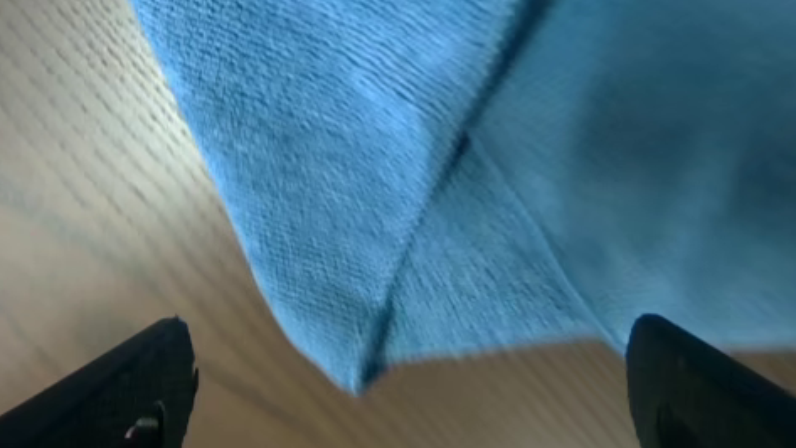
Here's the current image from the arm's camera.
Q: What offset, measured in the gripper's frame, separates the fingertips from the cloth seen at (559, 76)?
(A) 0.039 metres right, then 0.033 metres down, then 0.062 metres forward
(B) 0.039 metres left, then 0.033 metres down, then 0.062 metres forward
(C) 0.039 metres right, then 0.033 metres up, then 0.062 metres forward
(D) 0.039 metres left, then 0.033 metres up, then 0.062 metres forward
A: C
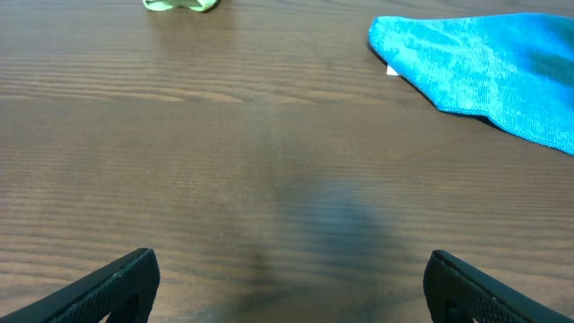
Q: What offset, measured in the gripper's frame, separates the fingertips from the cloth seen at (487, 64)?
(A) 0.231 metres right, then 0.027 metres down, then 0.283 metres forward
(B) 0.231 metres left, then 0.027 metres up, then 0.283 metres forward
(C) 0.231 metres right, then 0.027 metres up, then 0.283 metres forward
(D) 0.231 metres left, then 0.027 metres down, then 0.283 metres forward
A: C
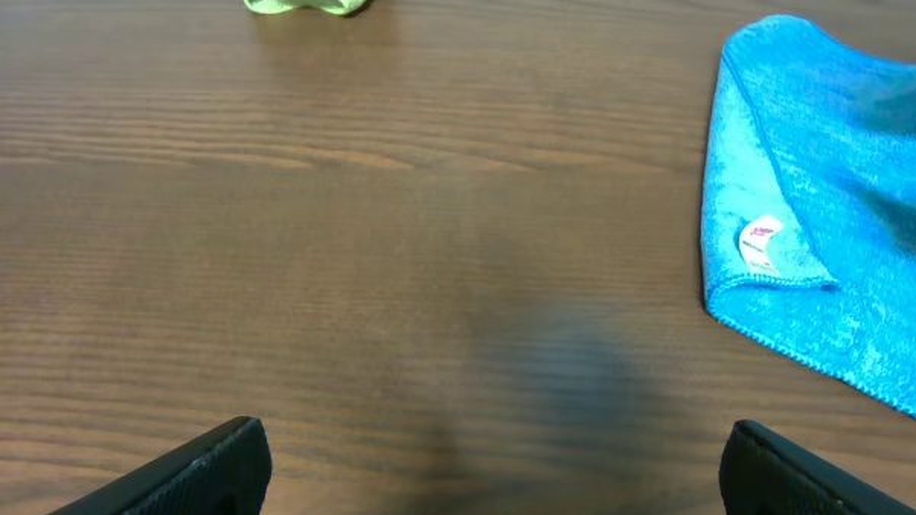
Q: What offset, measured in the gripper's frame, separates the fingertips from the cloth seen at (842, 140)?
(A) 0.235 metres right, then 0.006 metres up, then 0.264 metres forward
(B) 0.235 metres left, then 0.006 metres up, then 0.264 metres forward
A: A
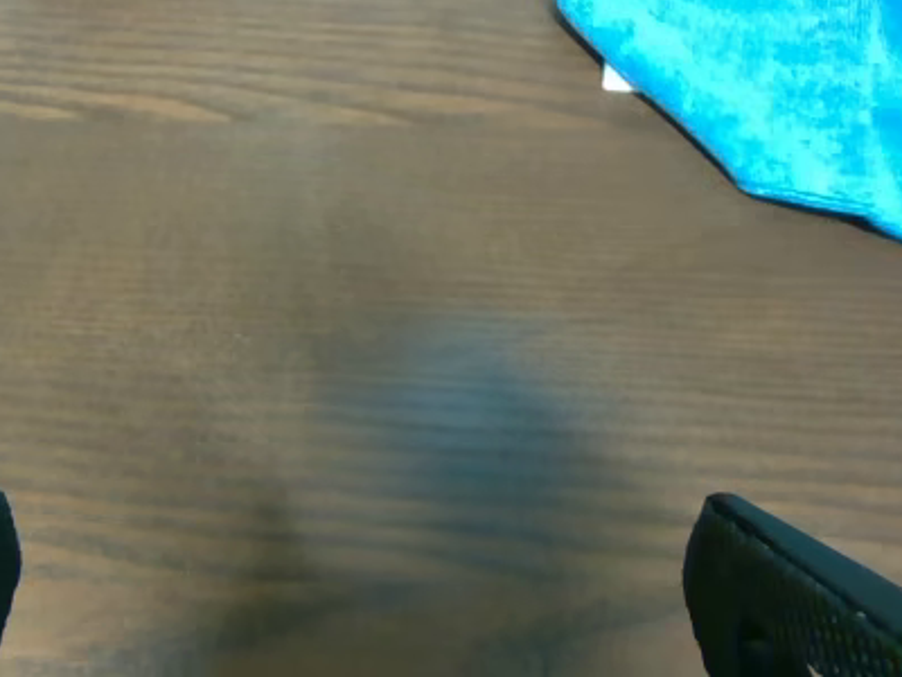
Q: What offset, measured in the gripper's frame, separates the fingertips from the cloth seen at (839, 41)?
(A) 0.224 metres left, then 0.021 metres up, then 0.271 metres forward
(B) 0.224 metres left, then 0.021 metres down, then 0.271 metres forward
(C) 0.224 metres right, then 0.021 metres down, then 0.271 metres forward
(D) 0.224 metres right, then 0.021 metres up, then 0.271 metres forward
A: D
